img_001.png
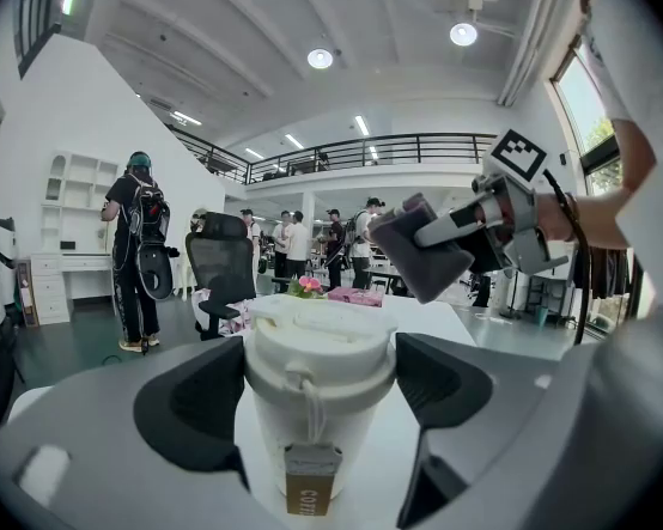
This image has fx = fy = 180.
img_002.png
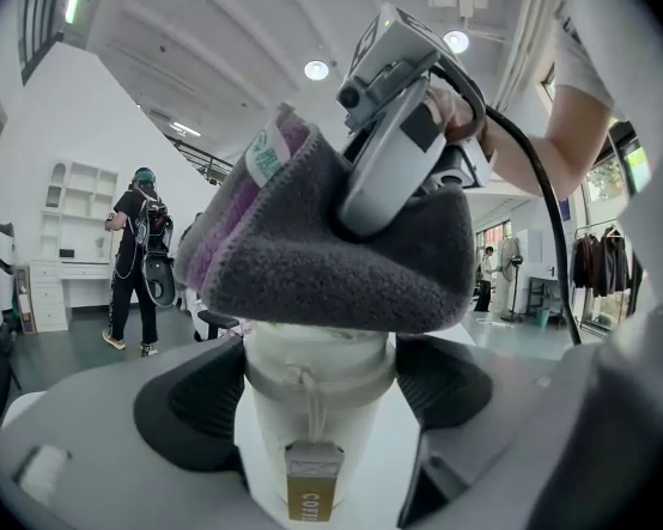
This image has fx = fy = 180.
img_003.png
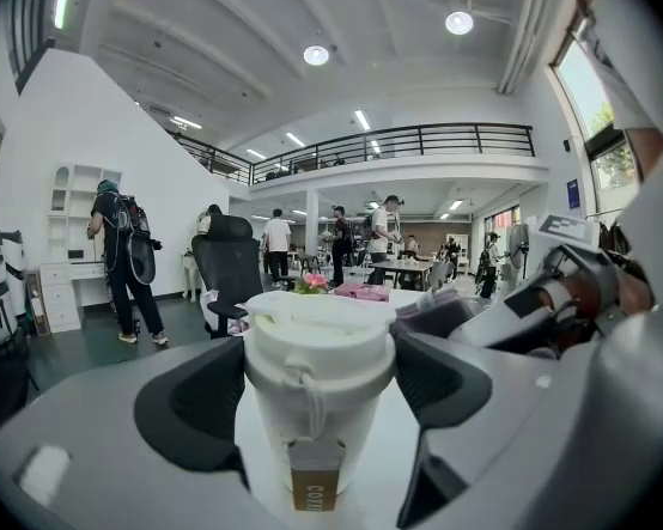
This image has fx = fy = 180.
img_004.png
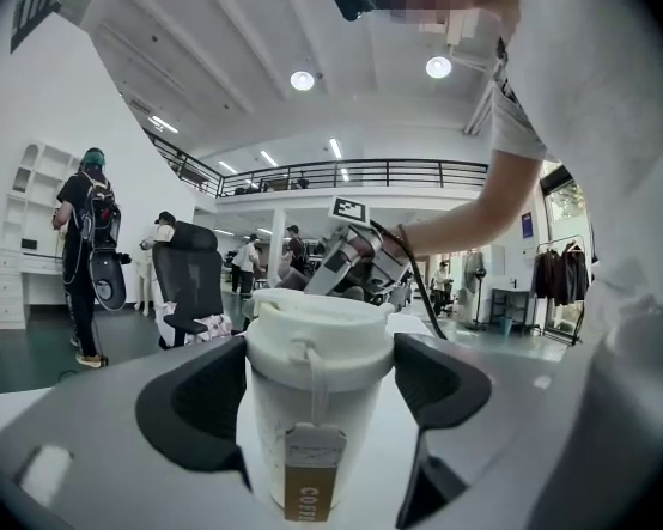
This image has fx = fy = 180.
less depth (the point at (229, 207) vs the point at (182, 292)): the point at (182, 292)
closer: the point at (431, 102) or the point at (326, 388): the point at (326, 388)
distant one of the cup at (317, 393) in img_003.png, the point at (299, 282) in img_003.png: the point at (299, 282) in img_003.png
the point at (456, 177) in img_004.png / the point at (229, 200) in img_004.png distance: 20.3 ft
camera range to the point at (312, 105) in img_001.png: 14.3 ft
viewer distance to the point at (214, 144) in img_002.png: 19.3 ft
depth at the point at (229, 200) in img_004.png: 15.4 ft
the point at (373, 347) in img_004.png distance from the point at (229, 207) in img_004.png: 19.3 ft
